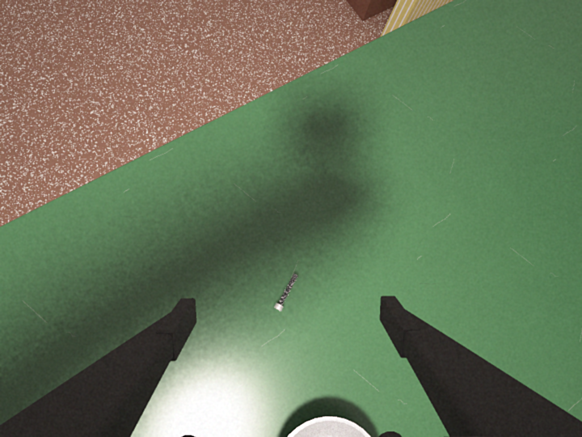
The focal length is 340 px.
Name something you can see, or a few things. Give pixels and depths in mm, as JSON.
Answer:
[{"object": "bolt", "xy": [285, 293], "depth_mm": 358}]

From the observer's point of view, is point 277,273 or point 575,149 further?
point 575,149

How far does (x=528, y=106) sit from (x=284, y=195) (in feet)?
1.205

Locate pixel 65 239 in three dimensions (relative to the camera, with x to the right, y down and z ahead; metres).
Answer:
(-0.238, 0.022, 0.354)

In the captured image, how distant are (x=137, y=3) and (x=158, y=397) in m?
1.520

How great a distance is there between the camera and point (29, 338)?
12.86 inches

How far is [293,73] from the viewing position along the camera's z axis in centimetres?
133.3

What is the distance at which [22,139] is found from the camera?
1.146 meters

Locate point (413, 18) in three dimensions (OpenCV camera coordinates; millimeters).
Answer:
(469, -766, 1284)

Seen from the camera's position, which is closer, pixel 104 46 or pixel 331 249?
pixel 331 249

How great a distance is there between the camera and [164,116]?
1225 millimetres

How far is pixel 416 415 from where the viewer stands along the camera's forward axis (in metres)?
0.347

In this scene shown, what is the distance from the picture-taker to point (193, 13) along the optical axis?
135.3cm

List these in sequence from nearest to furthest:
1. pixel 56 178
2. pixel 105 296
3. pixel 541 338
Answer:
pixel 105 296 → pixel 541 338 → pixel 56 178

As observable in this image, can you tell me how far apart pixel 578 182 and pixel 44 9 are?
174.0cm

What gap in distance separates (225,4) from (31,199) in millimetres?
1044

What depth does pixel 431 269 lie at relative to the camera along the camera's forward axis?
0.389 m

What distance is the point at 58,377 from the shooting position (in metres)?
0.321
